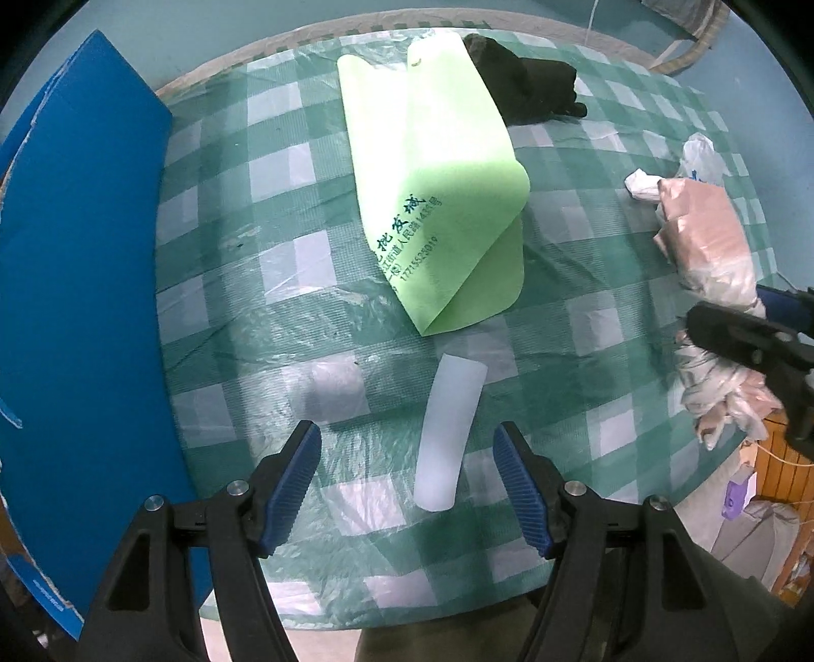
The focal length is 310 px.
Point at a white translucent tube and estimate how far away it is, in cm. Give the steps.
Position in the image: (447, 433)
Edges: (422, 428), (467, 440)
Size in the image = sqrt((467 - 422)**2 + (440 - 428)**2) = 47 px
Actual size ~ 2.1 cm
Distance = focal length * actual size / size in the image = 310 * 2.1 / 47 = 13.9 cm
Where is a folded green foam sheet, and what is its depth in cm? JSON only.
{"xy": [437, 188], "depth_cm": 11.1}
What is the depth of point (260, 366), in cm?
13.4
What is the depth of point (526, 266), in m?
0.141
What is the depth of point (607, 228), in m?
0.144
